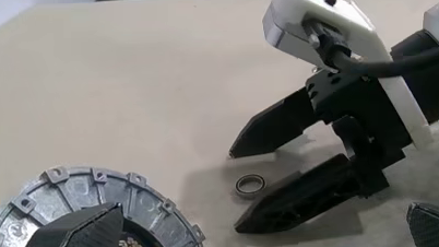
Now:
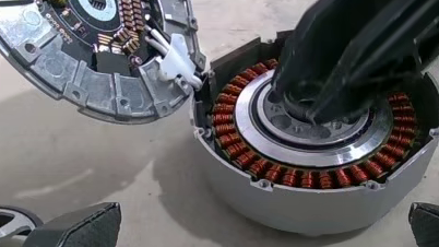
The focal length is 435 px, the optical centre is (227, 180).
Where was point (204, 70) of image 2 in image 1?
out of view
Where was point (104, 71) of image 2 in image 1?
out of view
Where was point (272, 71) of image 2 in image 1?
out of view
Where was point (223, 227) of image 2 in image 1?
out of view
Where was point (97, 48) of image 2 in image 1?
out of view
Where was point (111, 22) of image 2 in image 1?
out of view
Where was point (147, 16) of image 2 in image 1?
out of view
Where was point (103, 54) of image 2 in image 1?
out of view
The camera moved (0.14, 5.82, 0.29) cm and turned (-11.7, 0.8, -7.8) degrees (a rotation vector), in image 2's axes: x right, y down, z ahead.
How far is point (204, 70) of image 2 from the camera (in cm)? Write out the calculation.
Same point in image 1: out of view, so can't triangulate
Estimated depth ~ 16.1 cm
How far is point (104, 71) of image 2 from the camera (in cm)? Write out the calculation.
Same point in image 1: out of view, so can't triangulate
Estimated depth ~ 12.9 cm
